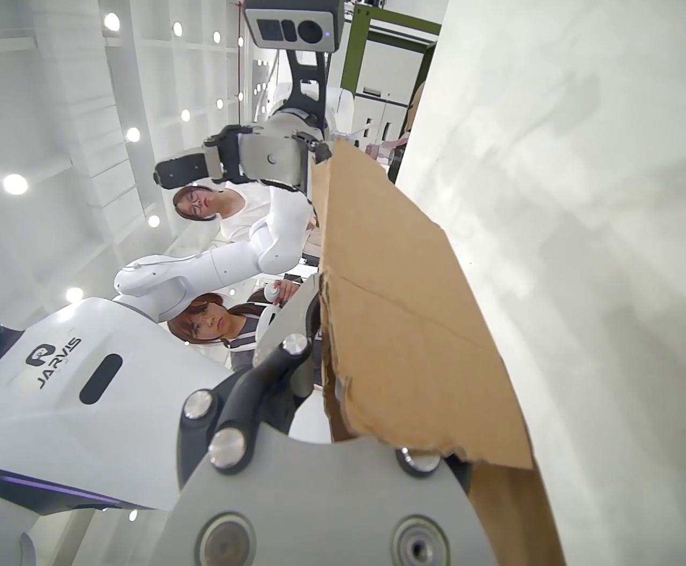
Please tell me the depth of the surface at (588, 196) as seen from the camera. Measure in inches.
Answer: 6.5 inches
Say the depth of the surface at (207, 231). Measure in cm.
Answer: 633.0 centimetres
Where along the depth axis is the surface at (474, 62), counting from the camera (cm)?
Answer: 33.1 centimetres
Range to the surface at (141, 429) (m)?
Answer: 0.320 metres
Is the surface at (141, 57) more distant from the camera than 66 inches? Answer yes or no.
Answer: yes
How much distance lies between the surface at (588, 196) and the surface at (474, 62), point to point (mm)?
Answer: 292 millimetres
